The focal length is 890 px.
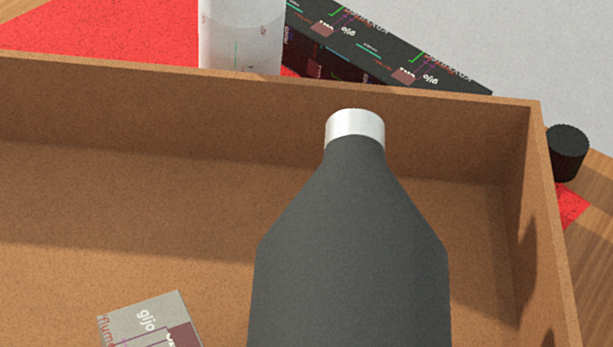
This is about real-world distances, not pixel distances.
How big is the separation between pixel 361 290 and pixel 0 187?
28.5 cm

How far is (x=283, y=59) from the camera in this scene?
2.083 feet

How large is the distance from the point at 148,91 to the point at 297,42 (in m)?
0.128

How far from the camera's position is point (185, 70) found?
1.704 feet

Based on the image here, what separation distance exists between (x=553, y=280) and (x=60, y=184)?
296mm

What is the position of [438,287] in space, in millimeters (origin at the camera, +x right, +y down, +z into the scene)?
(55, 47, 373)

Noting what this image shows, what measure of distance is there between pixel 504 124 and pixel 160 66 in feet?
0.678

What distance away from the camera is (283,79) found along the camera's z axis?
1.710ft

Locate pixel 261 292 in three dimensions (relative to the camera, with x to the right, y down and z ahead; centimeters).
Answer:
(-1.9, 5.0, 37.6)

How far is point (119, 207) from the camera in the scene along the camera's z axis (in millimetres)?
540

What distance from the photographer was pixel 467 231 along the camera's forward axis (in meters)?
0.551

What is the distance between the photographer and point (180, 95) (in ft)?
1.741

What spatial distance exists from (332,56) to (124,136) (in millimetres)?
148

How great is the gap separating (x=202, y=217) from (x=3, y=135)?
139 millimetres

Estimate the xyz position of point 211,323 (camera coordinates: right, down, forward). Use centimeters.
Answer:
(-5.2, 8.3, 49.3)

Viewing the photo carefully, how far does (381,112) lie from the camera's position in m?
0.533

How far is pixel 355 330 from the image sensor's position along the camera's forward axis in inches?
13.44

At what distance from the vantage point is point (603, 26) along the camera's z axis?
92.1 cm
